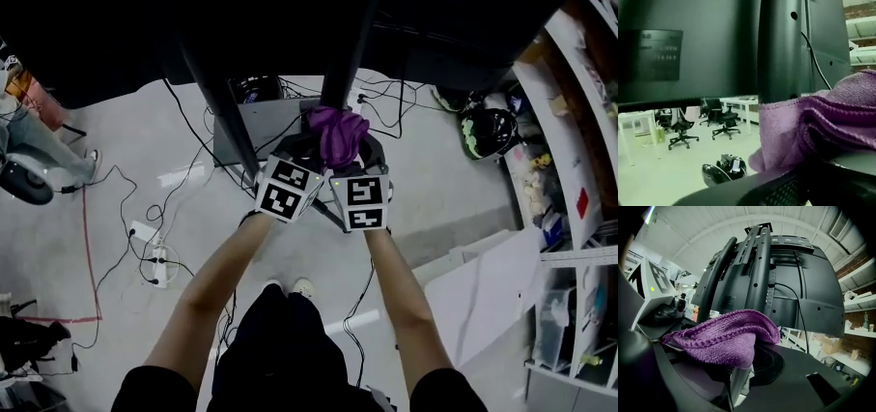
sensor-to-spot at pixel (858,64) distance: 1.34 m
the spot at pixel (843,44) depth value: 0.34 m
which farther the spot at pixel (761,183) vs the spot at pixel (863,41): the spot at pixel (863,41)
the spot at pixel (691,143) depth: 2.70 m
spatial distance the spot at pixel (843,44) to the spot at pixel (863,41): 1.82 m
